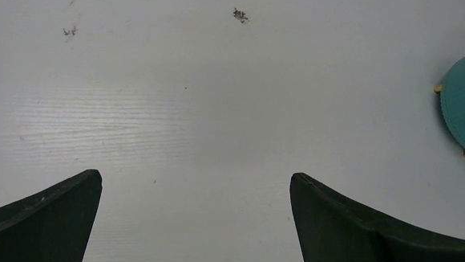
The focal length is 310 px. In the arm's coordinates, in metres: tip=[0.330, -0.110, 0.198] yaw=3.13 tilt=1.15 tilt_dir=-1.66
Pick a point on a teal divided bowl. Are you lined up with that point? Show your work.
Teal divided bowl: pixel (451, 116)
Spot straight below the gripper: (170, 202)
Error right in the image ≈ 0.321 m
Error up in the image ≈ 0.102 m
Image right, in the arm's axes = (cos(yaw), sin(yaw)) = (cos(3.13), sin(3.13)) = (-1.000, 0.012)
Image up, in the arm's axes = (-sin(yaw), cos(yaw)) = (-0.012, -1.000)
Move = error right × image right + error up × image up = 0.321 × (-1.000, 0.012) + 0.102 × (-0.012, -1.000) = (-0.322, -0.098) m
New position = tip + move = (0.330, -0.110) + (-0.322, -0.098) = (0.008, -0.208) m
Length of the move = √((-0.322)² + (-0.098)²) = 0.337 m
Lined up (within 0.02 m)? 0.337 ≥ 0.02, so no
